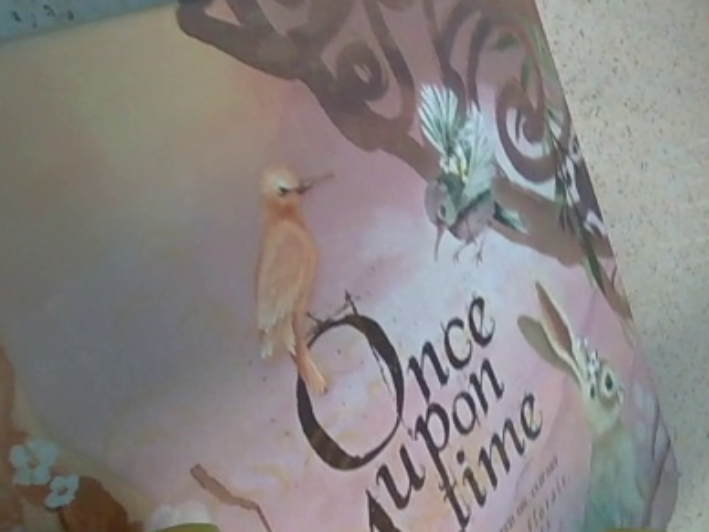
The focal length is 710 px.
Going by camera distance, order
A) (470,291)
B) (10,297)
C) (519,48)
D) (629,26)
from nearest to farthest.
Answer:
(10,297) < (470,291) < (519,48) < (629,26)

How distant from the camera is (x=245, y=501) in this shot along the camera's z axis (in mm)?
106

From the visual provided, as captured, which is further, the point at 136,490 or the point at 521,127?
the point at 521,127

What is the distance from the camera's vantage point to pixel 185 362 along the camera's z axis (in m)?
0.103

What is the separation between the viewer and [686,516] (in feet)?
1.423

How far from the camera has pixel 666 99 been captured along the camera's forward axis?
482 millimetres

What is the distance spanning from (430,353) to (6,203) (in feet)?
0.258

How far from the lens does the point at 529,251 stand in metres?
0.163

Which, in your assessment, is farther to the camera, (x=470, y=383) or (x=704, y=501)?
(x=704, y=501)

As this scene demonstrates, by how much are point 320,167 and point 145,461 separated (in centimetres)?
5.7

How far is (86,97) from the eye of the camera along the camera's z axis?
0.324ft

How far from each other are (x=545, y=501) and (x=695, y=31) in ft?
1.641

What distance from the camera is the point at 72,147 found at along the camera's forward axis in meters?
0.096

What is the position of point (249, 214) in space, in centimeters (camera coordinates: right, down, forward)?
(-1.6, -0.8, 11.4)

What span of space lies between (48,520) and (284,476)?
0.118 ft

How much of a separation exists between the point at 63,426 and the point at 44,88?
0.043 metres

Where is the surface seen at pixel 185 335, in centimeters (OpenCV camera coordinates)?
(-2.4, 1.0, 10.4)

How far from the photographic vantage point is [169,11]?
4.32 inches

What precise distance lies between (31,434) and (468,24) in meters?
0.120

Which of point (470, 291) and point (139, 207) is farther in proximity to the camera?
point (470, 291)

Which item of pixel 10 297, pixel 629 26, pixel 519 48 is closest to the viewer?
pixel 10 297

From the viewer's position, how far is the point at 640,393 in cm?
19.1

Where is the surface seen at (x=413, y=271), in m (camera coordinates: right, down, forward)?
(0.012, 0.001, 0.137)
